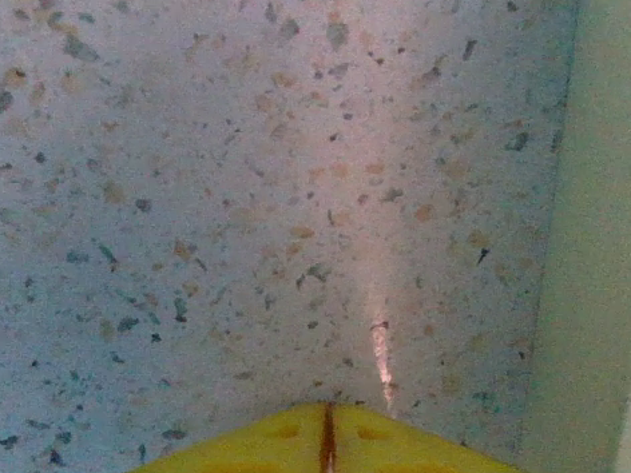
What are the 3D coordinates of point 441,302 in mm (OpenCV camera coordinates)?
(22, 12, 91)

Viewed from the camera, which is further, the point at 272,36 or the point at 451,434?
the point at 451,434

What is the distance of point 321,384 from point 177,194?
0.04 meters

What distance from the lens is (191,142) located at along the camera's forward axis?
76 mm

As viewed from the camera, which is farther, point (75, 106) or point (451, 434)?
point (451, 434)

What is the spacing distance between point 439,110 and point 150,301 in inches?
2.13

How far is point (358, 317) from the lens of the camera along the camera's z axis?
89 mm

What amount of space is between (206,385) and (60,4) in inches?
2.36

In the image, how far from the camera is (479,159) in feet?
0.28

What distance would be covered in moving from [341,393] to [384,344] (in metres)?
0.01

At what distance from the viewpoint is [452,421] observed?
9.8 cm

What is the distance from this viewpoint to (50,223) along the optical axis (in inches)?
2.94

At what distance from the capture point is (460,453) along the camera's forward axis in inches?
2.75

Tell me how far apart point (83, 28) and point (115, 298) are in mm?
38

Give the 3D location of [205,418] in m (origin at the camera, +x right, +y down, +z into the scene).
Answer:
(-0.019, 0.031, 0.087)

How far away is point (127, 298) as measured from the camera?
0.08 m

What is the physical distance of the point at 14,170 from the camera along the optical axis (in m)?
0.07

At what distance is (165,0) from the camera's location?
2.78 inches

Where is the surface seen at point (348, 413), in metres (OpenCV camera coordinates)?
(0.005, 0.028, 0.083)
